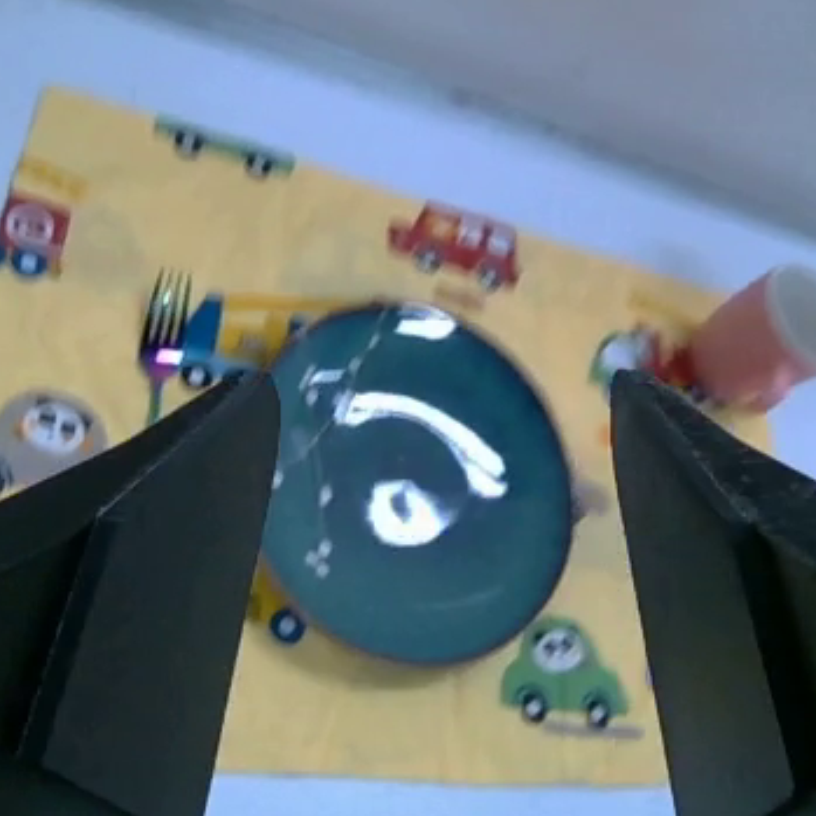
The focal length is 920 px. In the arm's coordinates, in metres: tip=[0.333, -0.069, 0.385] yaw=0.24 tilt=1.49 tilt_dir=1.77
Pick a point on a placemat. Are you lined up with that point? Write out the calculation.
Placemat: at (122, 192)
Spot straight below the gripper: (81, 709)
Offset right in the picture ≈ -0.041 m, ignoring height (the point only appears right of the landing spot because of the viewpoint)
Offset up in the picture ≈ 0.279 m
Picture right, in the arm's axes = (cos(yaw), sin(yaw)) = (cos(0.24), sin(0.24)) = (0.971, 0.238)
Picture up, in the arm's axes = (-sin(yaw), cos(yaw)) = (-0.238, 0.971)
Move = offset right * picture right + offset up * picture up = -0.041 * (0.971, 0.238) + 0.279 * (-0.238, 0.971) = (-0.106, 0.261) m
Goal = tip + move = (0.333, -0.069) + (-0.106, 0.261) = (0.227, 0.192) m
Length of the move = sqrt((-0.106)^2 + 0.261^2) = 0.282 m
Lined up (within 0.02 m)? 0.282 >= 0.02, so no
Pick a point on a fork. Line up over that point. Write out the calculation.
Fork: at (164, 333)
Spot straight below the gripper: (81, 709)
Offset right in the picture ≈ 0.000 m
Offset up in the picture ≈ 0.195 m
Picture right, in the arm's axes = (cos(yaw), sin(yaw)) = (cos(0.24), sin(0.24)) = (0.971, 0.238)
Picture up, in the arm's axes = (-sin(yaw), cos(yaw)) = (-0.238, 0.971)
Move = offset right * picture right + offset up * picture up = 0.000 * (0.971, 0.238) + 0.195 * (-0.238, 0.971) = (-0.046, 0.189) m
Goal = tip + move = (0.333, -0.069) + (-0.046, 0.189) = (0.287, 0.120) m
Length of the move = sqrt((-0.046)^2 + 0.189^2) = 0.195 m
Lined up already (within 0.02 m)? 0.195 >= 0.02, so no
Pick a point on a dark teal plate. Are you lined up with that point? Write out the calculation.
Dark teal plate: at (417, 524)
Spot straight below the gripper: (81, 709)
Offset right in the picture ≈ 0.161 m
Offset up in the picture ≈ 0.112 m
Picture right, in the arm's axes = (cos(yaw), sin(yaw)) = (cos(0.24), sin(0.24)) = (0.971, 0.238)
Picture up, in the arm's axes = (-sin(yaw), cos(yaw)) = (-0.238, 0.971)
Move = offset right * picture right + offset up * picture up = 0.161 * (0.971, 0.238) + 0.112 * (-0.238, 0.971) = (0.130, 0.147) m
Goal = tip + move = (0.333, -0.069) + (0.130, 0.147) = (0.463, 0.078) m
Length of the move = sqrt(0.130^2 + 0.147^2) = 0.196 m
Lined up (within 0.02 m)? 0.196 >= 0.02, so no
